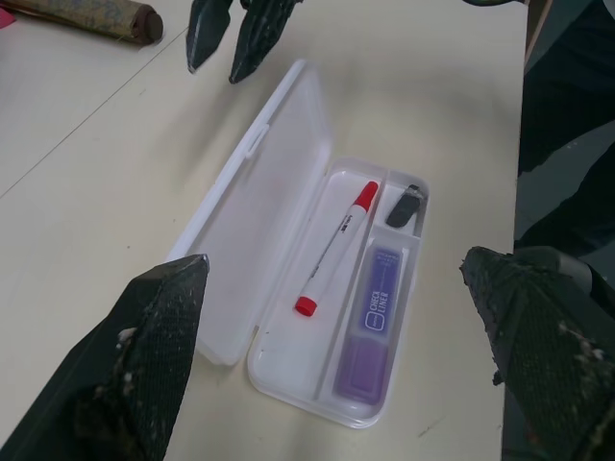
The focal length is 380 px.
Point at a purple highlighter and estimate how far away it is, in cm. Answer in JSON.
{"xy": [361, 370], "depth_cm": 22.5}
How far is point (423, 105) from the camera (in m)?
0.38
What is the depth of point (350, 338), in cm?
23.8
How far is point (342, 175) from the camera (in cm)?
31.6
